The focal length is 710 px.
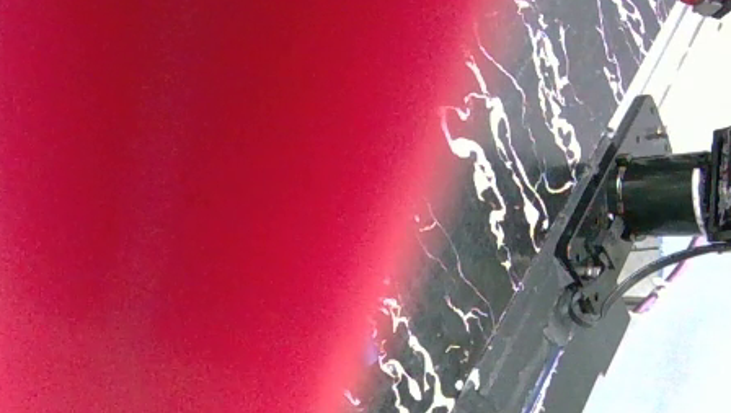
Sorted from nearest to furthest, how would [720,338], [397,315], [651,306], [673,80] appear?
[397,315] → [651,306] → [673,80] → [720,338]

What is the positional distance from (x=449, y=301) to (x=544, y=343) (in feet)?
0.376

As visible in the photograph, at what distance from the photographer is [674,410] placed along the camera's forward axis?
676mm

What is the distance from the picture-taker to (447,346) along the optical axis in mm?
433

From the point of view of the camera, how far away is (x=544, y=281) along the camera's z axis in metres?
0.520

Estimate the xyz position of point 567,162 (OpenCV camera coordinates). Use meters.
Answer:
(0.142, -0.032, 0.551)

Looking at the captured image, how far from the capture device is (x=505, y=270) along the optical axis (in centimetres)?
48.2

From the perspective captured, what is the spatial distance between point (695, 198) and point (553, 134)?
0.352 ft

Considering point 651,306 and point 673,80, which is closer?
point 651,306

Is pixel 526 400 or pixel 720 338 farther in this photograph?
pixel 720 338

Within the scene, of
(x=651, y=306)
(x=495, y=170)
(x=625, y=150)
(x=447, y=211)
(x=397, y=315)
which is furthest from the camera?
(x=651, y=306)

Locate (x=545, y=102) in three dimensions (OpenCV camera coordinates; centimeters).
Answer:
(12.3, -7.3, 53.3)

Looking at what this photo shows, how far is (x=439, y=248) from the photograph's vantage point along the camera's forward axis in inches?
16.94

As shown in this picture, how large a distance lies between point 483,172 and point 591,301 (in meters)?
0.154

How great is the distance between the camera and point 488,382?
1.521ft

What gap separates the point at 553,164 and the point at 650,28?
0.716 feet

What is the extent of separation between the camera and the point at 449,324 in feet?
1.424

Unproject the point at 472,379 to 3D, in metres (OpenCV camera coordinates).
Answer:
(0.063, 0.106, 0.449)

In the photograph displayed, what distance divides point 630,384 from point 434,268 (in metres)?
0.276

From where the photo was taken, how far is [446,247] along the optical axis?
17.16 inches

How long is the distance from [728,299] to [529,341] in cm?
37.9

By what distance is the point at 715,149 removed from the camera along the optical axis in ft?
1.819
